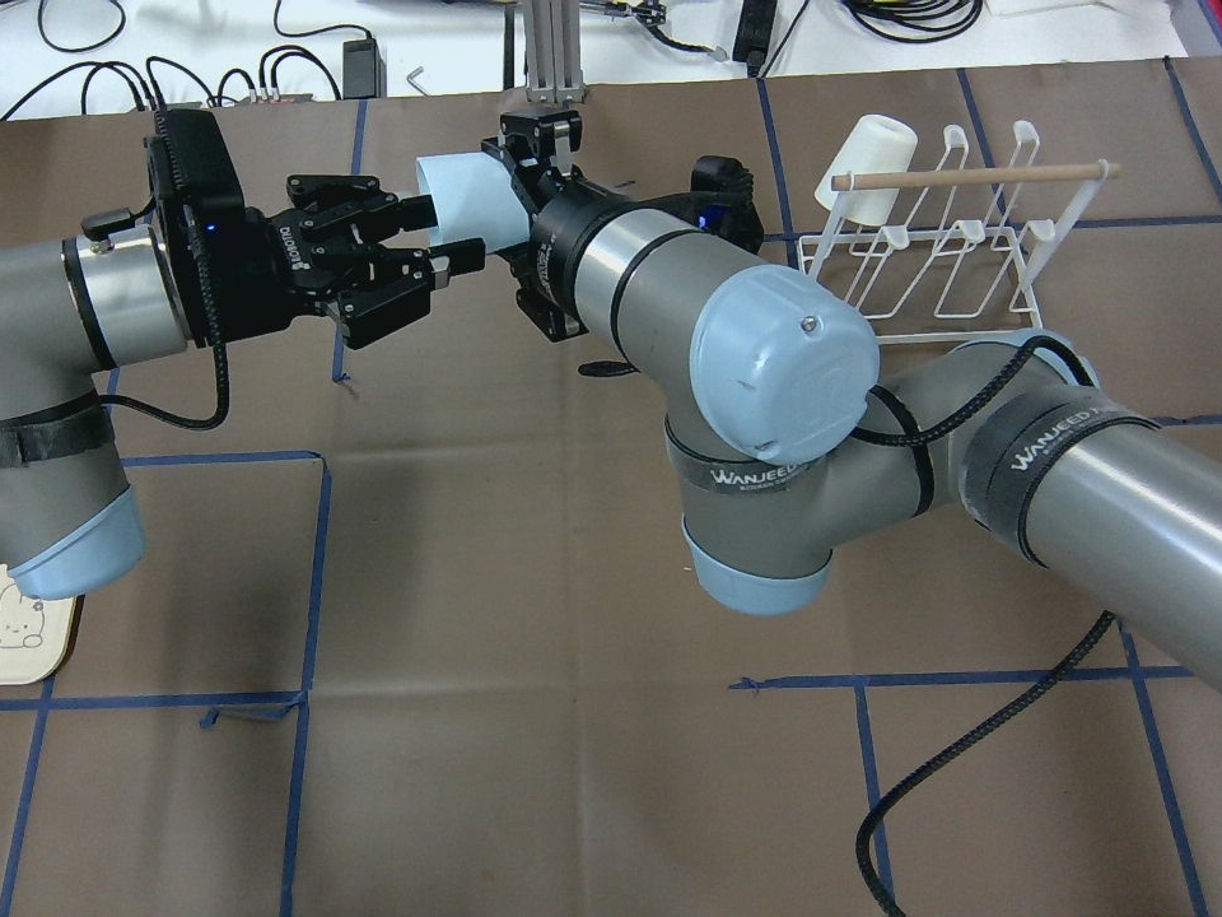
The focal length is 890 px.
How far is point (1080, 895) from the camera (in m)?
0.700
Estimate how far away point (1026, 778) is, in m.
0.740
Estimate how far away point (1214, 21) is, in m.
1.149
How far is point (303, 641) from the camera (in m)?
0.821
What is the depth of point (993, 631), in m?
0.792
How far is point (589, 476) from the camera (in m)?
0.869
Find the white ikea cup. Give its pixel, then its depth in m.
(877, 144), 0.819 m
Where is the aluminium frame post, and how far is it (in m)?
(554, 74), 1.034 m
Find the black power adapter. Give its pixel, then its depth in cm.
(363, 68), 120.9 cm
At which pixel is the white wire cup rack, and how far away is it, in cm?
(965, 255), 94.9 cm
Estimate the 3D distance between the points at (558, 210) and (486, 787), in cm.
49.7
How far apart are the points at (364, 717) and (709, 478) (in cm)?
48.7
